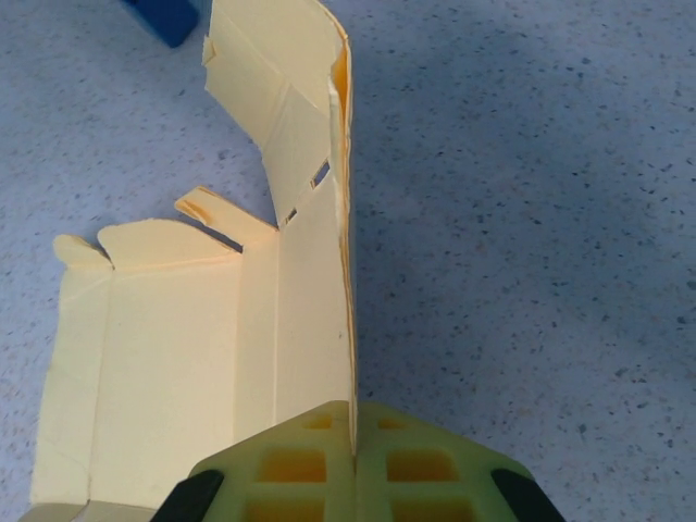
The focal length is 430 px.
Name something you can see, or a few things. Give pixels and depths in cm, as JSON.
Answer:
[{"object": "paper box", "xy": [185, 359], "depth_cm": 24.4}]

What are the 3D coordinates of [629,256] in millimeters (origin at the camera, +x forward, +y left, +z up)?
(206, -136, 5)

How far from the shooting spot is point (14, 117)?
0.335 metres

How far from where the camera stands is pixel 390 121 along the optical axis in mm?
253

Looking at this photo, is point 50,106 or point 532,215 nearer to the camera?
point 532,215

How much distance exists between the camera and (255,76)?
0.170 meters

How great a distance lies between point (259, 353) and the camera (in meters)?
0.223

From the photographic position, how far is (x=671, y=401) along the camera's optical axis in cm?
18.9

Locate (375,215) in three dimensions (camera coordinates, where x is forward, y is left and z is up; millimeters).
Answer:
(243, -15, 28)

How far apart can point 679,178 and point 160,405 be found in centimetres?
29.9

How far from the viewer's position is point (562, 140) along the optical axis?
0.226 m

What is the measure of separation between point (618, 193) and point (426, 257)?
0.331 feet

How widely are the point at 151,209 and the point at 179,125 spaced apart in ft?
0.202

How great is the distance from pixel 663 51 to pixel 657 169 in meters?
0.067

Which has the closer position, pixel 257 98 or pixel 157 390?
pixel 257 98

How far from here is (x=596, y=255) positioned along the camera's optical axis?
0.210m

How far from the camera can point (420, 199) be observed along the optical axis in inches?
9.38

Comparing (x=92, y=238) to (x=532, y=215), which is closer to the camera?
(x=532, y=215)
